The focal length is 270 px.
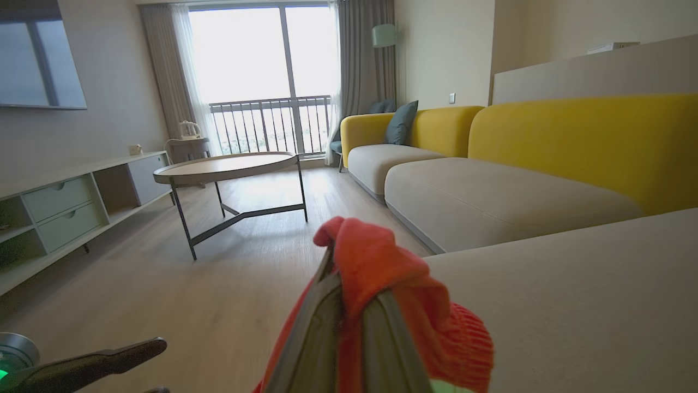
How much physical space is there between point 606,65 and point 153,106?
3627 millimetres

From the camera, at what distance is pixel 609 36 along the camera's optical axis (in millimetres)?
1294

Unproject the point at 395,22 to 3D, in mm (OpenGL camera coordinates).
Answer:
(568, 2115, -3268)

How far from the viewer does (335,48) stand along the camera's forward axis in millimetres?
3270

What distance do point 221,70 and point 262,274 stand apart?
9.876 ft

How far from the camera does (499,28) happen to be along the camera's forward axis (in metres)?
1.76

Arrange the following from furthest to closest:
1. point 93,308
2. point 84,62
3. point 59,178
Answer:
point 84,62 > point 59,178 > point 93,308

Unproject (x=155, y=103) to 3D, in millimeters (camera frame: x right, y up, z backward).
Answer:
(-2096, 992, -2869)

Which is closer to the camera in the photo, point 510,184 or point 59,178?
point 510,184

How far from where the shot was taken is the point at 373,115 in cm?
272.4

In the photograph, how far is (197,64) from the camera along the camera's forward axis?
309.6 cm

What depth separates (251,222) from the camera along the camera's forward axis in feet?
6.04

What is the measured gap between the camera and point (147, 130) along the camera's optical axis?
2.66 meters

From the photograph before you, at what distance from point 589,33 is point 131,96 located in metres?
3.53

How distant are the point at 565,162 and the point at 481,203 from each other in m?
0.47

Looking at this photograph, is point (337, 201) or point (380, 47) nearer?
point (337, 201)

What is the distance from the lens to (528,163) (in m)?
1.21

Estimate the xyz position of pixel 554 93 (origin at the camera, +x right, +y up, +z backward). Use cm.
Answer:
(103.1, 51.2, -132.6)

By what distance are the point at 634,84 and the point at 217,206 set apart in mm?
2601

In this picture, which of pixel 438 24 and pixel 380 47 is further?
pixel 380 47

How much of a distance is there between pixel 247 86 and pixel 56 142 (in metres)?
2.10

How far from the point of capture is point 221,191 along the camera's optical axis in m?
2.72

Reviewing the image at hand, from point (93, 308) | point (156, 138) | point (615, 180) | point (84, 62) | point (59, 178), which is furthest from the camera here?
point (156, 138)
